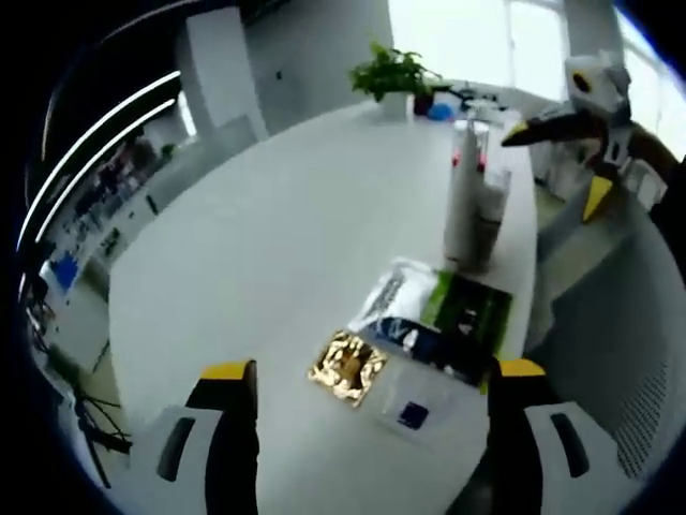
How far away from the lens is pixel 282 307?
0.882 ft

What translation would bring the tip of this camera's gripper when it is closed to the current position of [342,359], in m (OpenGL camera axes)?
(-0.020, -0.046, -0.091)

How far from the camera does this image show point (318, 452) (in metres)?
0.152

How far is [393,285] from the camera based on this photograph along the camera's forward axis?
26.7 centimetres

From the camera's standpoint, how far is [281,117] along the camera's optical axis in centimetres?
251.5

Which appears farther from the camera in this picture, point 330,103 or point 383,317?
point 330,103

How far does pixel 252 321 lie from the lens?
260 millimetres

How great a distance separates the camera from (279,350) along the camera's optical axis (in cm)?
22.9

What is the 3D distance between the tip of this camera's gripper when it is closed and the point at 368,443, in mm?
112

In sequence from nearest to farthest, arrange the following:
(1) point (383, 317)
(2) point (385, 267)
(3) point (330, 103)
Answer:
(1) point (383, 317)
(2) point (385, 267)
(3) point (330, 103)

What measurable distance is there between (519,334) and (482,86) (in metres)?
2.228

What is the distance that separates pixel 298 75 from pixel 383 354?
3.080 meters

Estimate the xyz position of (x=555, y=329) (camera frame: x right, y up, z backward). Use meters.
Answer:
(0.233, -0.080, -0.196)

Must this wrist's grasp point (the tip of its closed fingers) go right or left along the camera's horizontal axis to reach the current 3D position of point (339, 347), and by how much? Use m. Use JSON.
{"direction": "left", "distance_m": 0.024}

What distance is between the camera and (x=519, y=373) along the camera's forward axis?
0.078m

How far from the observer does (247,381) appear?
0.074 m

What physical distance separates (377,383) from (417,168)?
44.0 cm

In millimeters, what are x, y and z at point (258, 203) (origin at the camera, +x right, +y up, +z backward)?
(-241, 139, -467)

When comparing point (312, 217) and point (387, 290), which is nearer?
point (387, 290)

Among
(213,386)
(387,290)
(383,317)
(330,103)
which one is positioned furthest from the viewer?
(330,103)

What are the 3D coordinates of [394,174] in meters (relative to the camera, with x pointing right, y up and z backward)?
(0.065, 0.194, -0.462)

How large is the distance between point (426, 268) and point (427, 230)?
7.7 cm

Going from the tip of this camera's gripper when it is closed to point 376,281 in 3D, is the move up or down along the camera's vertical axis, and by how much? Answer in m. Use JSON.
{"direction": "up", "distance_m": 0.029}

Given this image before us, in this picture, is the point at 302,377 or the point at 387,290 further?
the point at 387,290

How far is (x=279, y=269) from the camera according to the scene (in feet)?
1.028

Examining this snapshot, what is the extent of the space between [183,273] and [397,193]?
1.476 feet

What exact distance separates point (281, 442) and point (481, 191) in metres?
0.311
